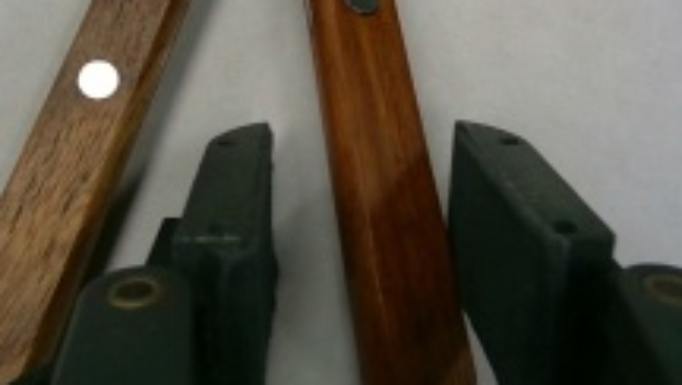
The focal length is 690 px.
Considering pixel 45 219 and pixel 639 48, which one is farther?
pixel 639 48

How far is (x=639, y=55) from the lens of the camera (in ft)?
0.392

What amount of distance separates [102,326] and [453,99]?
0.073 meters

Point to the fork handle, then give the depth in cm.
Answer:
[71, 165], 10.0 cm

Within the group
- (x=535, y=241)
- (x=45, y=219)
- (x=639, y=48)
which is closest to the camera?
(x=535, y=241)

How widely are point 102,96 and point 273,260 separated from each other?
0.036 meters

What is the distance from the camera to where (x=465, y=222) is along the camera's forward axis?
0.291ft

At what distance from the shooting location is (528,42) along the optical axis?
118mm

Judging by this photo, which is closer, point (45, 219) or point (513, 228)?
point (513, 228)

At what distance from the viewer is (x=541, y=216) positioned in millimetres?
73

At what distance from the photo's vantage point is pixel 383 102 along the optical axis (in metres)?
0.101

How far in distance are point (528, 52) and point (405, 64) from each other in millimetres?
26

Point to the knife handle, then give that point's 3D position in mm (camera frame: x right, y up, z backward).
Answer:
(370, 146), at (4, 7, -101)

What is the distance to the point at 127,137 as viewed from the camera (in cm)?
10.2

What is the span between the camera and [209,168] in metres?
0.084

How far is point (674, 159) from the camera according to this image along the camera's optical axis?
0.384 ft

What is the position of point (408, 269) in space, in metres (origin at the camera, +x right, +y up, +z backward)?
(0.008, -0.010, -0.088)

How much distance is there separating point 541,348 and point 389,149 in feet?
0.112

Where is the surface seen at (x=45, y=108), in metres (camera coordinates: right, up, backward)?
(-0.044, 0.013, -0.100)
